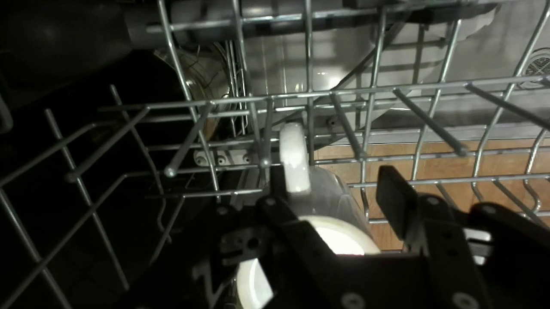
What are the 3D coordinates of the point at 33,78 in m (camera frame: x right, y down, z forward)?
(-0.115, -0.036, 0.149)

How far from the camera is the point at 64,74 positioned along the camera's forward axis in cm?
16.0

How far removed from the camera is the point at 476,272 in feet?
0.26

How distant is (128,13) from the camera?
184mm

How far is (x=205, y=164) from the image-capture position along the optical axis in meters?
0.27

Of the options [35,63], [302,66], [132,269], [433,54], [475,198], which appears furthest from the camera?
[475,198]

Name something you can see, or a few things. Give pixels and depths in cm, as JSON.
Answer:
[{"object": "mug", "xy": [322, 188], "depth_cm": 18.4}, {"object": "handle", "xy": [294, 158], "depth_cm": 16.6}]

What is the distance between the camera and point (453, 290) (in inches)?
2.86

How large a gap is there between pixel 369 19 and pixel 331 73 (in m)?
0.47

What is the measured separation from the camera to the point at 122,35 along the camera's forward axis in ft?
0.60

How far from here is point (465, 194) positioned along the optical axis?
0.94 meters

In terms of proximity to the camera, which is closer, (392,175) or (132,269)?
(392,175)

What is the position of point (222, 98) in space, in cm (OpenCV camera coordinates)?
(-3.6, -3.8, 20.7)

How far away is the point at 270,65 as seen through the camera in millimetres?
639

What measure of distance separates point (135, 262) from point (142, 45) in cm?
18.0

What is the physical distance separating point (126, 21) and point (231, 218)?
0.14 metres

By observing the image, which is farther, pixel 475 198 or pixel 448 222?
pixel 475 198

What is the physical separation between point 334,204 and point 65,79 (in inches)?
6.10
